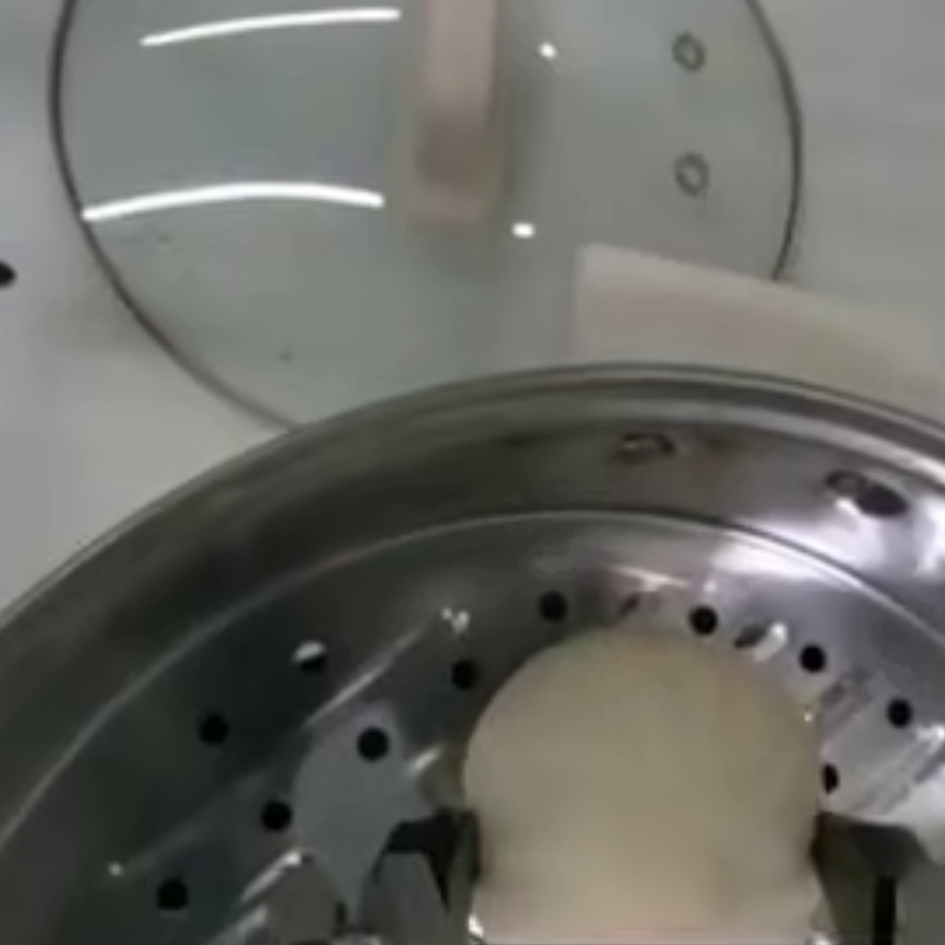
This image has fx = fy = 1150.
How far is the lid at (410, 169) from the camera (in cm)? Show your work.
Physical size ≈ 27.2 cm
Edges: (64, 169), (796, 169)
Size in the image = 796 − 64 = 732 px
Depth = focal length × physical size ÷ size in the image = 1150 × 27.2 ÷ 732 = 42.7 cm
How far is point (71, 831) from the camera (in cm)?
24.5
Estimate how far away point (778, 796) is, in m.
0.229
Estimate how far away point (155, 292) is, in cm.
39.9
